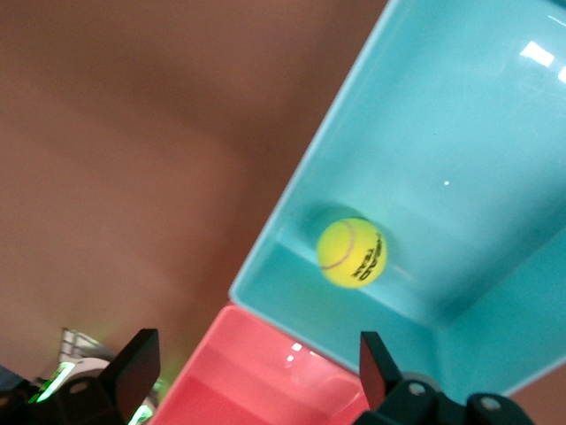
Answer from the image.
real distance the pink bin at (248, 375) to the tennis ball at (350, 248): 326 mm
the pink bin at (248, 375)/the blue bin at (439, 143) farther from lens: the pink bin
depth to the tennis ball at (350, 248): 303 mm
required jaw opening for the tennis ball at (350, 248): 64 mm
